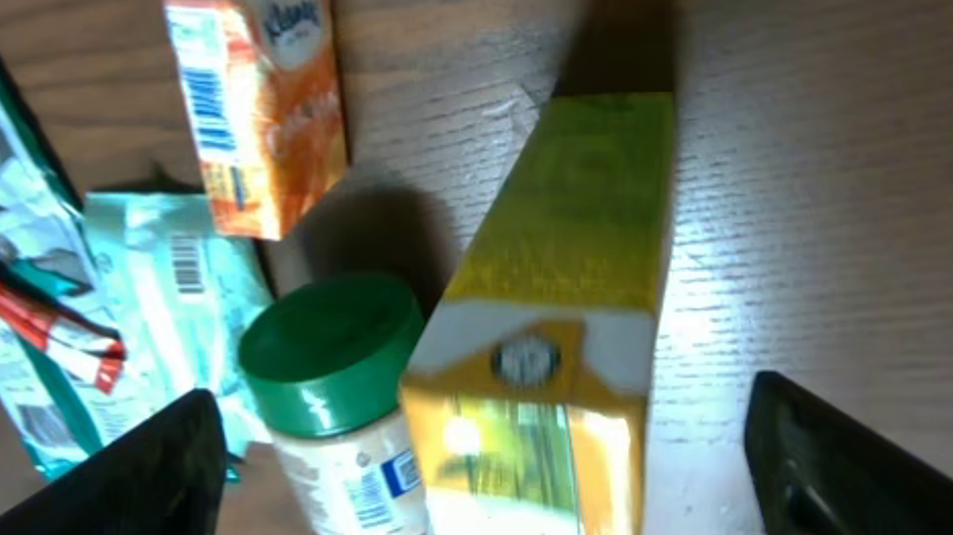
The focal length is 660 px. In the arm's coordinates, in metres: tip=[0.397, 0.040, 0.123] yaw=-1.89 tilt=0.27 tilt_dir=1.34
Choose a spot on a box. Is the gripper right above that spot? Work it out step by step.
Box: at (527, 380)
Spot straight below the gripper: (478, 412)
Gap right in the picture ≈ 0.006 m
Gap up in the picture ≈ 0.004 m
Picture right, in the arm's axes = (cos(yaw), sin(yaw)) = (cos(-1.89), sin(-1.89)) = (-0.314, -0.949)
Picture up, in the arm's axes = (-sin(yaw), cos(yaw)) = (0.949, -0.314)
Move = gap right × picture right + gap up × picture up = 0.006 × (-0.314, -0.949) + 0.004 × (0.949, -0.314) = (0.002, -0.007) m
Goal = tip + move = (0.397, 0.040) + (0.002, -0.007) = (0.399, 0.033) m
Distance to move = √(0.002² + (-0.007)²) = 0.007 m
Lined up (within 0.02 m)? 0.007 < 0.02, so yes
